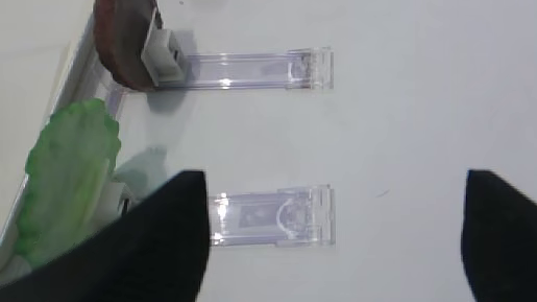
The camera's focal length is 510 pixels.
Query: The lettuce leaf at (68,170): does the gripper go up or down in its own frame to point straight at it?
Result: down
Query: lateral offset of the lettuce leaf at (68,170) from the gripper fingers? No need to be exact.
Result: 14 centimeters left
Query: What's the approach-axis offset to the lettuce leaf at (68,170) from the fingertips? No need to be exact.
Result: 14 centimeters
